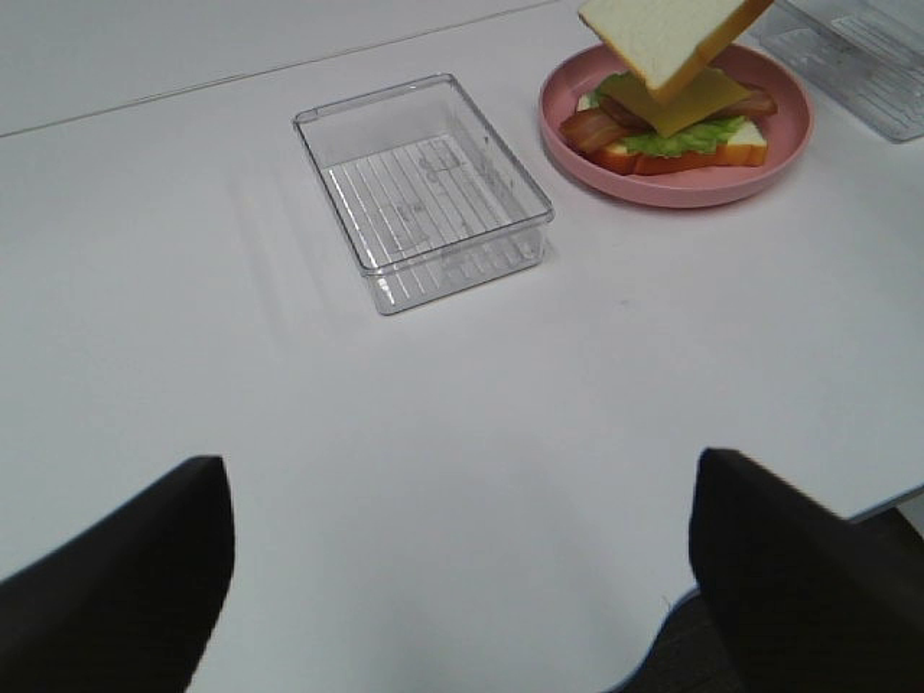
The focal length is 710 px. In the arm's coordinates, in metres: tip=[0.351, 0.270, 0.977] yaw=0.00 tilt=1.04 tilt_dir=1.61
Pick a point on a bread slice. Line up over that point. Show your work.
Bread slice: at (666, 39)
Spot straight below the gripper: below the image
Offset right in the image ≈ 0.132 m
Offset up in the image ≈ 0.394 m
Image right, in the arm's axes = (cos(yaw), sin(yaw)) = (cos(0.00), sin(0.00)) = (1.000, 0.000)
Image up, in the arm's axes = (-sin(yaw), cos(yaw)) = (0.000, 1.000)
Move = offset right · image right + offset up · image up = 0.132 · (1.000, 0.000) + 0.394 · (0.000, 1.000) = (0.132, 0.394) m
Goal = tip + move = (0.351, 0.270) + (0.132, 0.394) = (0.483, 0.664) m
Distance to move = √(0.132² + 0.394²) = 0.416 m
Lined up before moving (within 0.02 m)? 0.416 ≥ 0.02, so no
